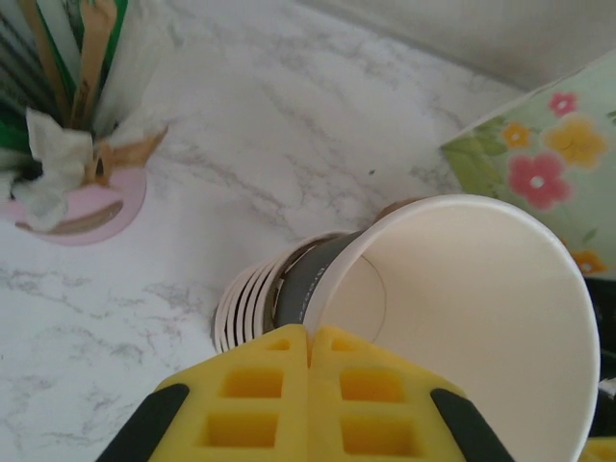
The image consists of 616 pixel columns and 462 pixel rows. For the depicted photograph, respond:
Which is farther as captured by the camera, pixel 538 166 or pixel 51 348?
pixel 538 166

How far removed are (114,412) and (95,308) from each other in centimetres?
8.3

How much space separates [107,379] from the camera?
0.297 m

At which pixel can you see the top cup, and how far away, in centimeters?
(462, 318), 14.5 centimeters

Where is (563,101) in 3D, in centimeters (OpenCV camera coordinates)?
(22.5, -11.2, 32.7)

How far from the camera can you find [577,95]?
12.44 inches

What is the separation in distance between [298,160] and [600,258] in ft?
1.048

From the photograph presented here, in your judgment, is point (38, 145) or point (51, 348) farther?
point (51, 348)

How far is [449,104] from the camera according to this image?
487mm

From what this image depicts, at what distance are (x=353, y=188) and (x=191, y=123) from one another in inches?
7.04

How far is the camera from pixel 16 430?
0.889 ft

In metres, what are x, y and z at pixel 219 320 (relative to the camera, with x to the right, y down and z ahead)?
(-0.073, 0.076, 0.316)

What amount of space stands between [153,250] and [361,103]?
0.278 meters

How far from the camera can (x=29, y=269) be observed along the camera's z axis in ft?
0.949

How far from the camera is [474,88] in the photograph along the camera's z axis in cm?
51.0

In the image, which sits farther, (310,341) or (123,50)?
(123,50)

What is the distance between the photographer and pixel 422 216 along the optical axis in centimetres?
10.6

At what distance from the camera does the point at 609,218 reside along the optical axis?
0.346 metres
